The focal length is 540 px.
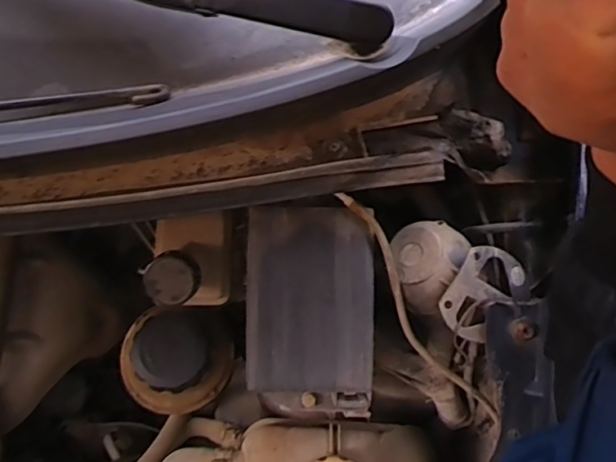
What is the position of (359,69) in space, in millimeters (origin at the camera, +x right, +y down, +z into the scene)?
(32, -100, 332)

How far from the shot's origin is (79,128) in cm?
30.8

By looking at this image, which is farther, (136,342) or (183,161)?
(136,342)

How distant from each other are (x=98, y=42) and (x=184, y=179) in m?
0.11

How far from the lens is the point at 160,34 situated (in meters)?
0.36

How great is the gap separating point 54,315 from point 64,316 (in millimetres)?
37

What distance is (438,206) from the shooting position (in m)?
0.52

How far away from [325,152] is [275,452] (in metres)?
0.25

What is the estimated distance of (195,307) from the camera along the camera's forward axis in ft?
1.47

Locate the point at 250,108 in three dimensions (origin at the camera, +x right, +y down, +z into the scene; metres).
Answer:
(-0.034, -0.072, 0.317)

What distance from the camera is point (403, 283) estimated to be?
0.41 meters

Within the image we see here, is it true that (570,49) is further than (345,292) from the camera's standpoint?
No

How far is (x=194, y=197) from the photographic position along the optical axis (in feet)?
1.04

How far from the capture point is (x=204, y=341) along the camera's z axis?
0.45m

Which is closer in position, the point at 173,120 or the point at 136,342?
the point at 173,120

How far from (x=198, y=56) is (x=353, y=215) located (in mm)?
158

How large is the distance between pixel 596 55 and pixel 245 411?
2.547ft

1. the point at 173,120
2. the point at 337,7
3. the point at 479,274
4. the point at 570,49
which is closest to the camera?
the point at 570,49

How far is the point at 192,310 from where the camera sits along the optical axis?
45.0cm

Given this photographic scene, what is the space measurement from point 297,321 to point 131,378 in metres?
0.16

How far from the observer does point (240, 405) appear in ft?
2.67

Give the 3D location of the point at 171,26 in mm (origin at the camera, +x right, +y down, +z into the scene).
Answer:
(-91, -136, 356)

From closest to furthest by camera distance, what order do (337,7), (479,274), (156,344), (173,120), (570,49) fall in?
(570,49)
(173,120)
(337,7)
(479,274)
(156,344)
